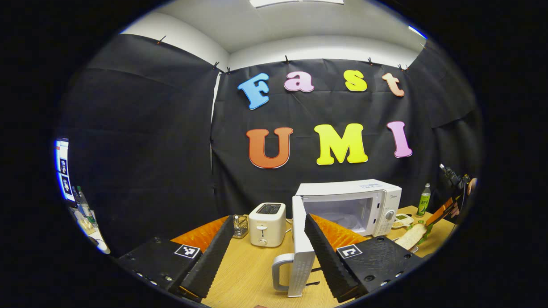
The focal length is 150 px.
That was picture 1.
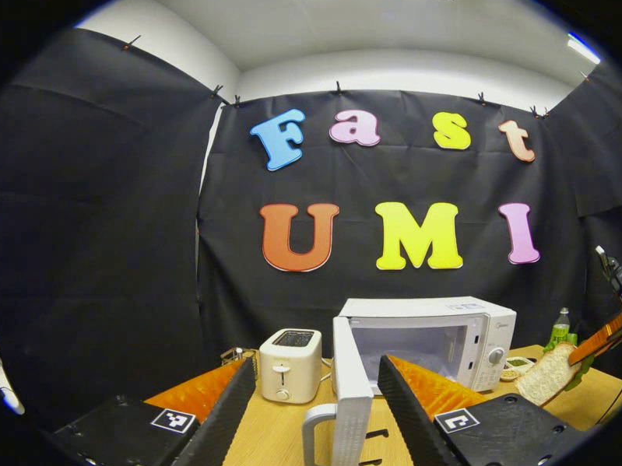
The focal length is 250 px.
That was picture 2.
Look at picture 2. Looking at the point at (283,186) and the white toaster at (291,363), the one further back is the point at (283,186).
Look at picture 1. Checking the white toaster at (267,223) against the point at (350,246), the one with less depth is the point at (350,246).
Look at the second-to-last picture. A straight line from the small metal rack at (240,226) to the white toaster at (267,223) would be 0.179m long.
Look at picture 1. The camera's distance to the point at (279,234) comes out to 0.442m.
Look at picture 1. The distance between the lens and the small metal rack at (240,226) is 0.538m.
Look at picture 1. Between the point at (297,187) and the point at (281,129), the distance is 0.450m.
